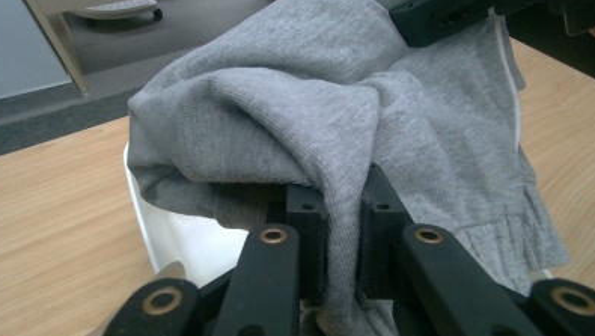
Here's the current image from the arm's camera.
Q1. Taking point (x=452, y=12) as the closer one, how much farther is point (x=83, y=164)? Answer in meters. Answer in JSON.
A1. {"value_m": 0.215}

Q2. Pick the nearer of point (x=469, y=169) and point (x=556, y=168). Answer in JSON.
A2. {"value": "point (x=469, y=169)"}

Q3. Guess how far point (x=154, y=172) is from the lens. Answer in meters. Answer in JSON.
A3. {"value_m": 0.145}

Q4. the camera and point (x=82, y=95) more than 3 m apart? Answer in JSON.
A4. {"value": false}

Q5. How far from the camera would you say point (x=302, y=100) is? Answer in meters. Answer in JSON.
A5. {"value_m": 0.102}

